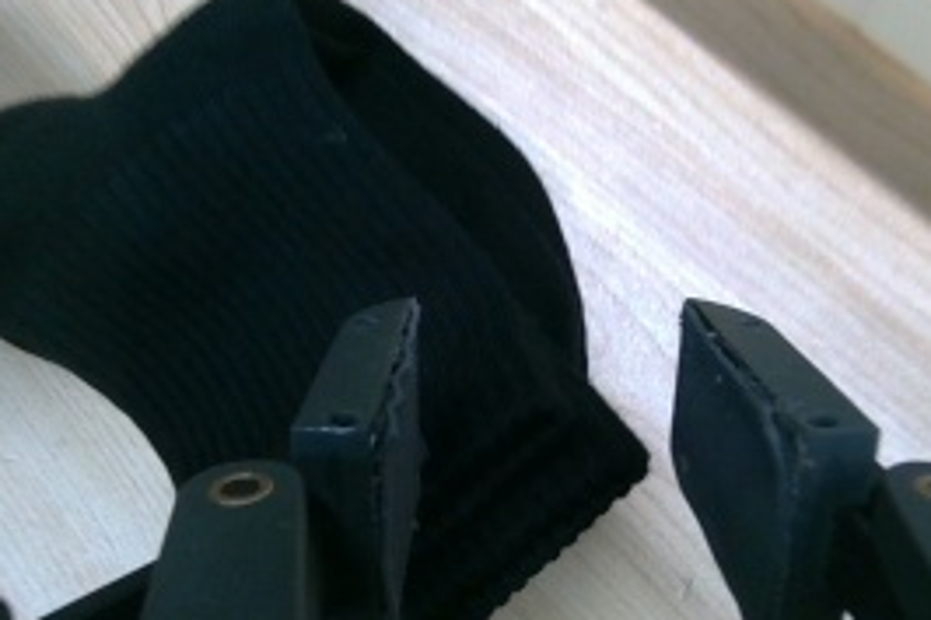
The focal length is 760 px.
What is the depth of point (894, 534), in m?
0.06
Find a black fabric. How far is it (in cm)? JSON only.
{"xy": [162, 222], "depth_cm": 13.7}
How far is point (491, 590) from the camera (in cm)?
13.9
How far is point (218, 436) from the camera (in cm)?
13.9
